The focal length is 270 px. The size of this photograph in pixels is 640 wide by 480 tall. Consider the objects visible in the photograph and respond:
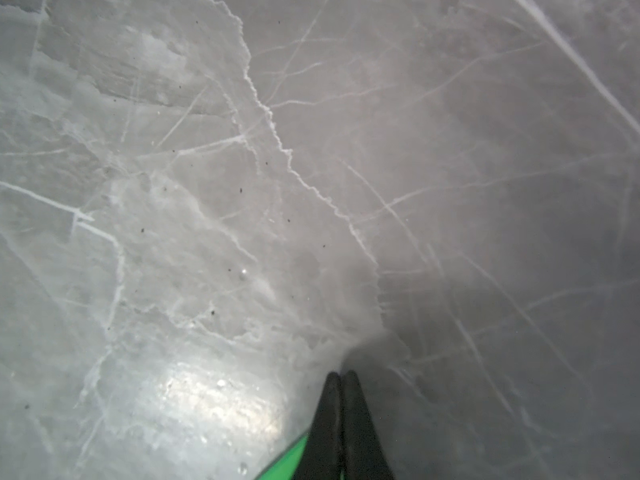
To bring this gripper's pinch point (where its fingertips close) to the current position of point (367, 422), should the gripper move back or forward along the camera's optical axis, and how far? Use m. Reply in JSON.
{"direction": "back", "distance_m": 0.024}

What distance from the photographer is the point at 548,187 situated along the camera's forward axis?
0.09m

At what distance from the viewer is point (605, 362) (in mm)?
87

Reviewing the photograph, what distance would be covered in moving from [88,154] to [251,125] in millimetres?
73

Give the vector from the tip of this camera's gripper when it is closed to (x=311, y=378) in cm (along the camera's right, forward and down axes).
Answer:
(-0.9, 0.7, 0.0)

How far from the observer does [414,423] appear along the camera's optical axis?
0.10m

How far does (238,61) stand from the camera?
0.387 ft

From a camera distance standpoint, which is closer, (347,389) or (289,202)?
(347,389)

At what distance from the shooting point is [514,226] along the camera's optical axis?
9.5cm

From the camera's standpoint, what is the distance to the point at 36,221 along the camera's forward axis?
126mm

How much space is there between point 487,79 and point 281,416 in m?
0.14

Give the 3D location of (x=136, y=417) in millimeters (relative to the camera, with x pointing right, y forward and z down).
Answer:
(-70, 112, 63)

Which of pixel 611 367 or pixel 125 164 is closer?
pixel 611 367

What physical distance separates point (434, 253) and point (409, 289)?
0.051 feet

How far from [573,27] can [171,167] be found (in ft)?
0.56

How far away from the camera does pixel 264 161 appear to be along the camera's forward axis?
112 millimetres

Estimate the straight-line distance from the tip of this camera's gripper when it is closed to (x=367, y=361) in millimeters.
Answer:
13

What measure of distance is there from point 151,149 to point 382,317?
11.7cm

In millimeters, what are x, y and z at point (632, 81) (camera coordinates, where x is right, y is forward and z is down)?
(120, 92, -57)

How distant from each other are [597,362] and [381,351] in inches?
2.92

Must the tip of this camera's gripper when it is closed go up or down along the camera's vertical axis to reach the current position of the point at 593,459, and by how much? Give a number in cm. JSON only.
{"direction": "down", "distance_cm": 2.2}

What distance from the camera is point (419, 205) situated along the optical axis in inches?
3.97

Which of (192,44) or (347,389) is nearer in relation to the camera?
(347,389)

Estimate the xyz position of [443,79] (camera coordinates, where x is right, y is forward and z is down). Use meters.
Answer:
(0.050, 0.103, -0.061)

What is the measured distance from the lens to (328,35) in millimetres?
113
